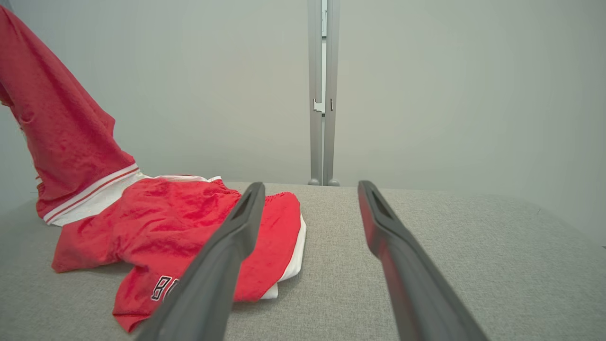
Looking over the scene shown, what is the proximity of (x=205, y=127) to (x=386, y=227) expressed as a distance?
2.610ft

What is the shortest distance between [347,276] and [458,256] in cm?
14.7

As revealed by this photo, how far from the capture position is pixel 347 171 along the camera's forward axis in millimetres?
761

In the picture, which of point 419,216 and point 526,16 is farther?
point 526,16

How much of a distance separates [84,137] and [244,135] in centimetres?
43.2

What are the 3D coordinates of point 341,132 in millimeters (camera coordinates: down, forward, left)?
(-113, 717, -118)

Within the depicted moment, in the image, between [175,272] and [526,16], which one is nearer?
[175,272]

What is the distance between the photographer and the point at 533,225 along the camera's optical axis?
1.144 feet

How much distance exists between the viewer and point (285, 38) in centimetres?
63.5

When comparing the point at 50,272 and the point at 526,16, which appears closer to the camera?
the point at 50,272

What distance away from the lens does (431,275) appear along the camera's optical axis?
0.061 metres

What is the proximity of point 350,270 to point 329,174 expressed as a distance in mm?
520

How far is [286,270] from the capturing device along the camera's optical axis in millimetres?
243

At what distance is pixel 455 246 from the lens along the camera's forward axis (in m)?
0.303

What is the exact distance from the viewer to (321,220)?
0.357 metres

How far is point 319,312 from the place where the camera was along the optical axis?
0.740 ft

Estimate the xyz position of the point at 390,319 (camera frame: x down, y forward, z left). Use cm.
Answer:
(14.1, 21.8, -8.3)

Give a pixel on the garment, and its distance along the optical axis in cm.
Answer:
(156, 222), 26.9 cm
